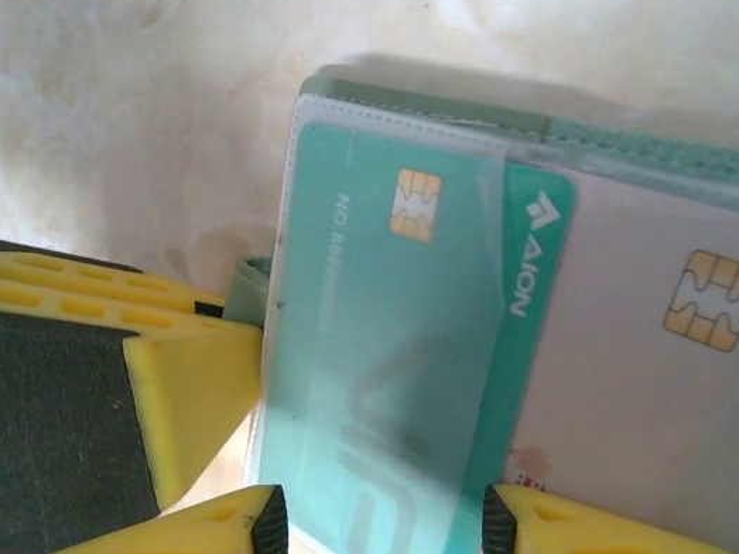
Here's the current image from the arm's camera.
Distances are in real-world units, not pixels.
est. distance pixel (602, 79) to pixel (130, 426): 10 centimeters
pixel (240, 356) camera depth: 12 centimeters
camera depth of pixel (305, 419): 11 centimeters
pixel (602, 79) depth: 9 centimeters
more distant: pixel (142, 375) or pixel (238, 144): pixel (238, 144)
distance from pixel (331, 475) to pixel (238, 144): 8 centimeters
